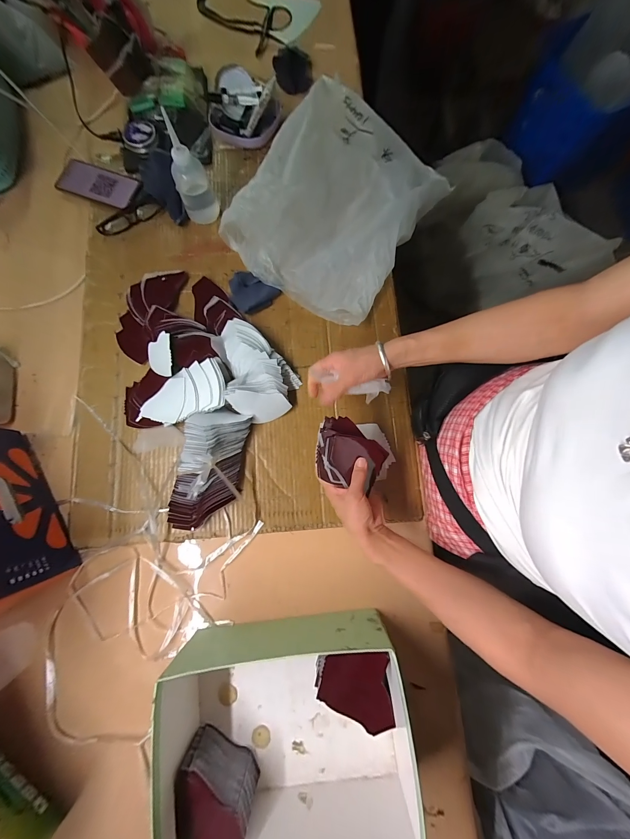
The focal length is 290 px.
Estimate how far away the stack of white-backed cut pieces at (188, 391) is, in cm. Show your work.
Edge pixels: (139, 411), (227, 381)
True size ≈ 15.8 cm
Size in the image = √((227 − 139)² + (411 − 381)²) = 93 px
Distance = focal length × true size ÷ size in the image = 290 × 15.8 ÷ 93 = 49.3 cm
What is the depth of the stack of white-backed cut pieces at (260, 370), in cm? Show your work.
Edge pixels: (218, 335), (286, 413)
True size ≈ 18.2 cm
Size in the image = √((286 − 218)² + (413 − 335)²) = 103 px
Distance = focal length × true size ÷ size in the image = 290 × 18.2 ÷ 103 = 51.2 cm
